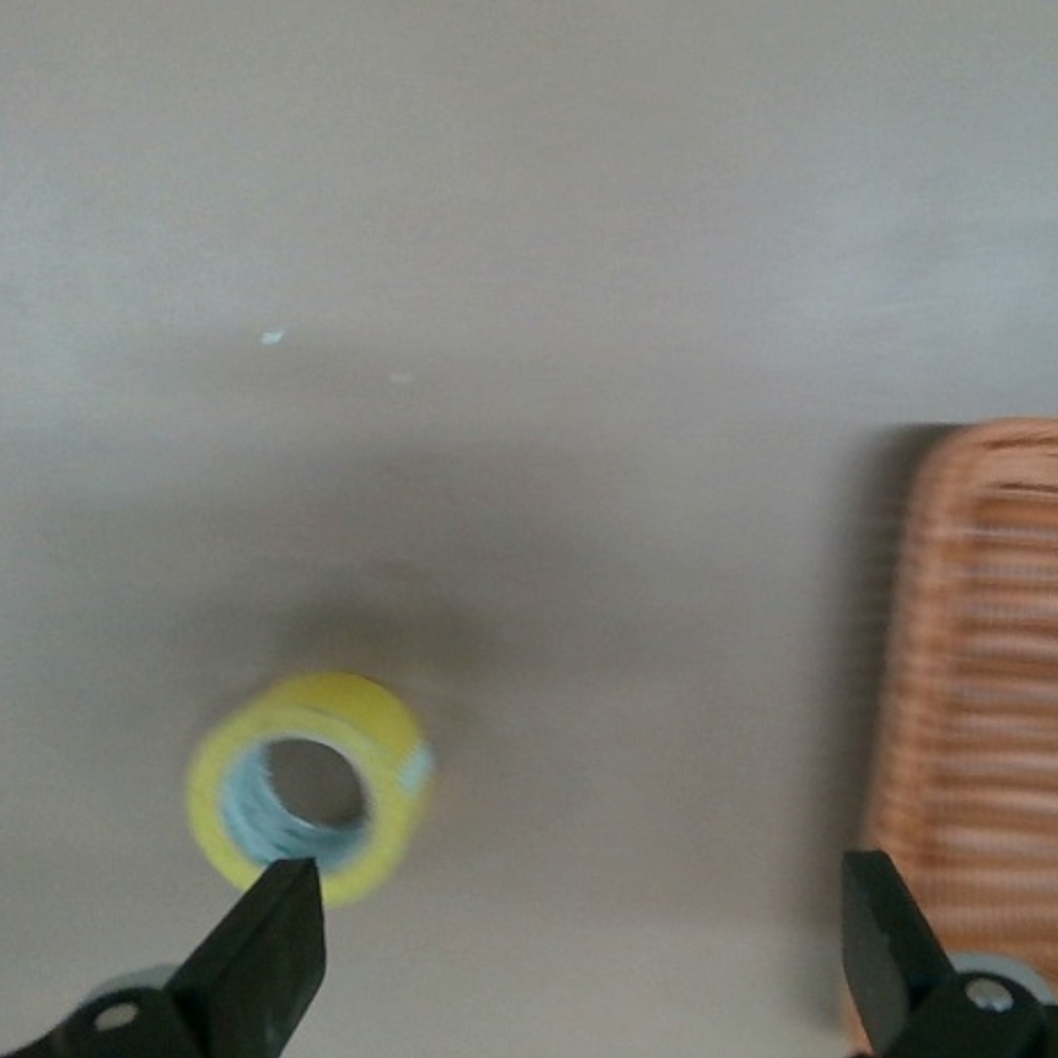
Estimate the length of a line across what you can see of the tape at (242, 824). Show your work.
True size ≈ 11.4 cm
Opposite edges: (192, 762), (425, 804)
Size in pixels = √((425 − 192)² + (804 − 762)²) = 237 px
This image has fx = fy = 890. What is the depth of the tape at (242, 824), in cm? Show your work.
Depth = focal length × true size ÷ size in pixels = 890 × 11.4 ÷ 237 = 42.8 cm
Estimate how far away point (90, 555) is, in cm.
43.8
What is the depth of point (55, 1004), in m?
0.488
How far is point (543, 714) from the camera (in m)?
0.451
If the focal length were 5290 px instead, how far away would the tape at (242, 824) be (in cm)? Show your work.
Depth = focal length × true size ÷ size in pixels = 5290 × 11.4 ÷ 237 = 254.5 cm
